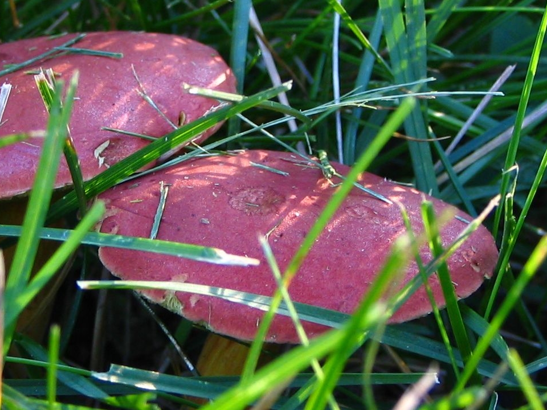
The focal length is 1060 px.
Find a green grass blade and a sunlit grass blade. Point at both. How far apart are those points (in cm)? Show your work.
Green grass blade: at (509, 303), depth ≈ 23.3 cm
Sunlit grass blade: at (41, 189), depth ≈ 23.6 cm
Difference in the image plane ≈ 10.7 cm
Depth difference = 23.6 - 23.3 = 0.3 cm
Distance = sqrt(difference in the image plane^2 + depth difference^2) = sqrt(10.7^2 + 0.3^2) = 10.7 cm
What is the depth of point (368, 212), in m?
0.314
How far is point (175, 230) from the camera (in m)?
0.307
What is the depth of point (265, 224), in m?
0.305
